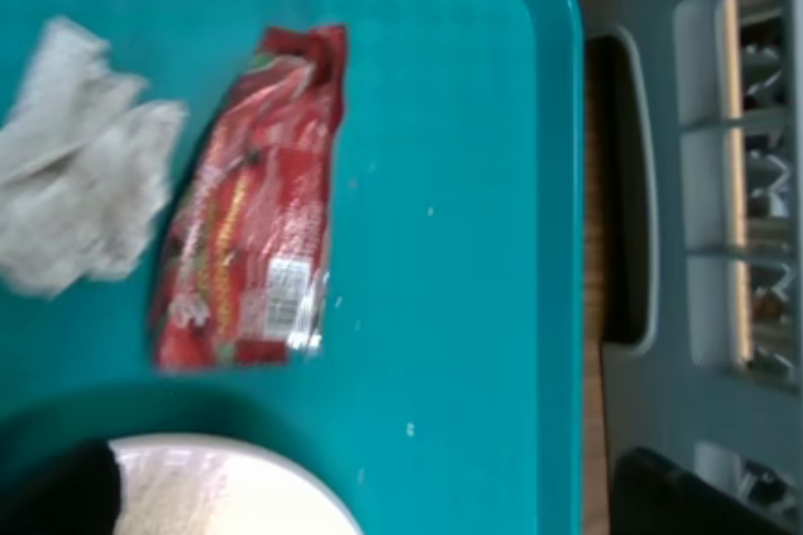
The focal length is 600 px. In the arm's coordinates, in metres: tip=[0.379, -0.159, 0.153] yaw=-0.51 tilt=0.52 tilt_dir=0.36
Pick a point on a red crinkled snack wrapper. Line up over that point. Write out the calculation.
Red crinkled snack wrapper: pixel (241, 286)
Spot straight below the gripper: (238, 326)
Gap right in the picture ≈ 0.001 m
Gap up in the picture ≈ 0.014 m
Picture right, in the arm's axes = (cos(yaw), sin(yaw)) = (cos(-0.51), sin(-0.51)) = (0.873, -0.488)
Picture up, in the arm's axes = (-sin(yaw), cos(yaw)) = (0.488, 0.873)
Move = gap right * picture right + gap up * picture up = 0.001 * (0.873, -0.488) + 0.014 * (0.488, 0.873) = (0.008, 0.012) m
Goal = tip + move = (0.379, -0.159) + (0.008, 0.012) = (0.387, -0.147) m
Length of the move = sqrt(0.008^2 + 0.012^2) = 0.014 m
Lined up before the move (within 0.02 m)? 0.014 < 0.02, so yes
